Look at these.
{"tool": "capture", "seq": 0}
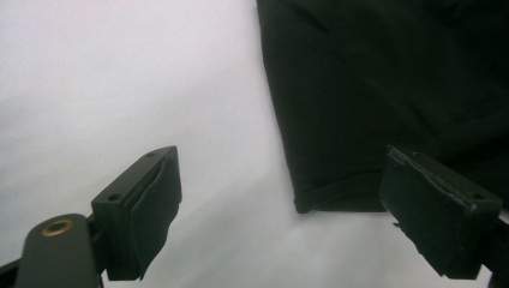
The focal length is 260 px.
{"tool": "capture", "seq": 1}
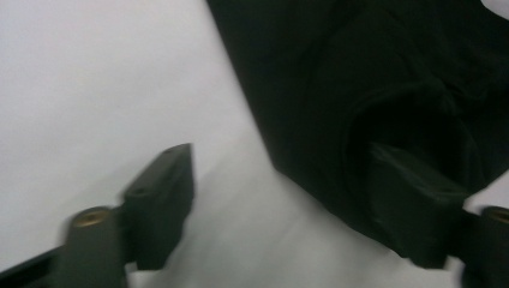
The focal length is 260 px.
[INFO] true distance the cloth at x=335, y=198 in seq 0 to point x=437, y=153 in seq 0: 6.6 cm.
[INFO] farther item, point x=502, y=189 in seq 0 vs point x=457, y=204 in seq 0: Point x=502, y=189 in seq 0.
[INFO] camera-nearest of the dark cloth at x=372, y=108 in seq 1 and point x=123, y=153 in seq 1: Point x=123, y=153 in seq 1.
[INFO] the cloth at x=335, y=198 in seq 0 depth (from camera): 13.3 cm.
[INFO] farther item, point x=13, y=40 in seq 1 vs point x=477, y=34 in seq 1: Point x=477, y=34 in seq 1.
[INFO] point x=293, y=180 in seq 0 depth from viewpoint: 14.0 cm.
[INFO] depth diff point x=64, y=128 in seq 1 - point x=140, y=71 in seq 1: -2.4 cm.
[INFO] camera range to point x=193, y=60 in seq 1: 15.8 cm.
